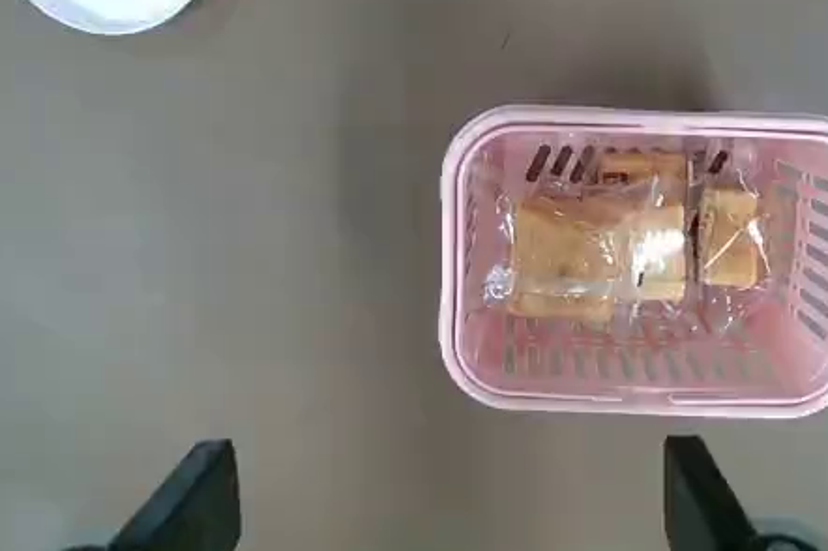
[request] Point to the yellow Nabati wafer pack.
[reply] I can't find the yellow Nabati wafer pack in this picture.
